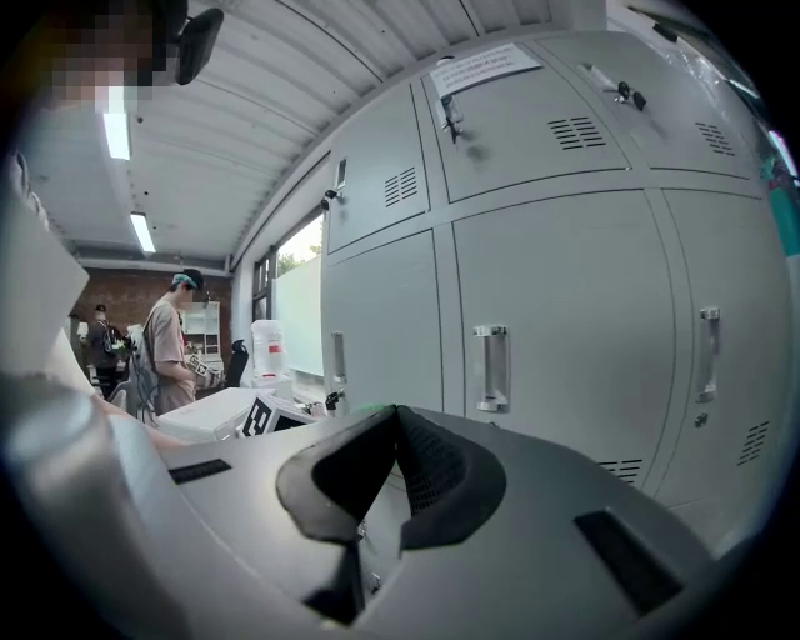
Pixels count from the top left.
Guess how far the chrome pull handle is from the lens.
Approximately 21.9 cm

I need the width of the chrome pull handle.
Approximately 3.9 cm

